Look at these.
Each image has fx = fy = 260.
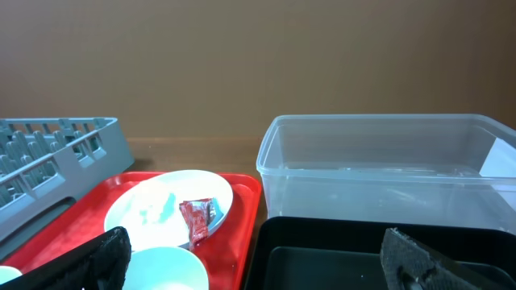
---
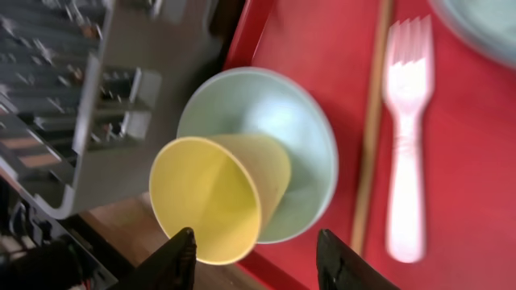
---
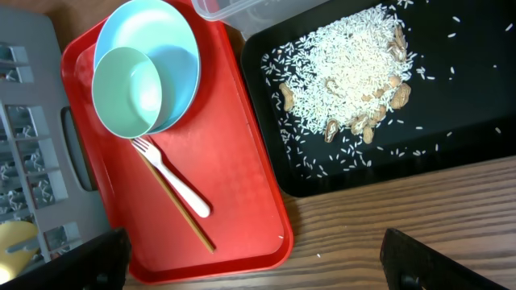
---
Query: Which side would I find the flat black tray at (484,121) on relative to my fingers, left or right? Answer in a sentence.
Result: Relative to the gripper, the flat black tray at (484,121) is on the right.
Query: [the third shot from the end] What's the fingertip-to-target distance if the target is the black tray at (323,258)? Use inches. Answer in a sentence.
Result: The distance from the fingertips to the black tray at (323,258) is 9.6 inches.
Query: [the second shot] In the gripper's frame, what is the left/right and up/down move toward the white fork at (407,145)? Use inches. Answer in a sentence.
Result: Centering the claw on the white fork at (407,145) means moving it 3.8 inches to the right and 0.0 inches up.
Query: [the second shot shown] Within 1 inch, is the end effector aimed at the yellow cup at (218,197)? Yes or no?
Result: No.
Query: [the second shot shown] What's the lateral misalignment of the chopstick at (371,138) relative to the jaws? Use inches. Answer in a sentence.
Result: Lining my fingers up with the chopstick at (371,138) takes a sideways move of 3.1 inches to the right.
